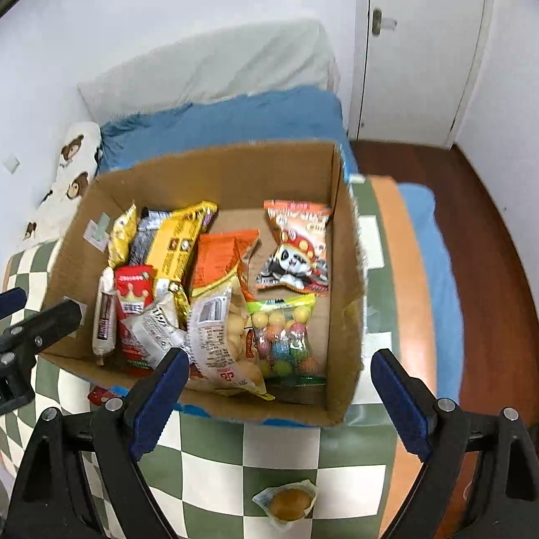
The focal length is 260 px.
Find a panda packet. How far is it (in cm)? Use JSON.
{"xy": [297, 264], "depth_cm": 25.3}
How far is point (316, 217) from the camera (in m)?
0.269
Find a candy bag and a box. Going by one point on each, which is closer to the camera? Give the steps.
Candy bag: pixel (279, 336), depth ~ 23.1 cm
Box: pixel (235, 176), depth ~ 26.7 cm
Comparison: 23.1 < 26.7
Answer: candy bag
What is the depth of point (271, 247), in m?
0.291
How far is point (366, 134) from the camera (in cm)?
147.9
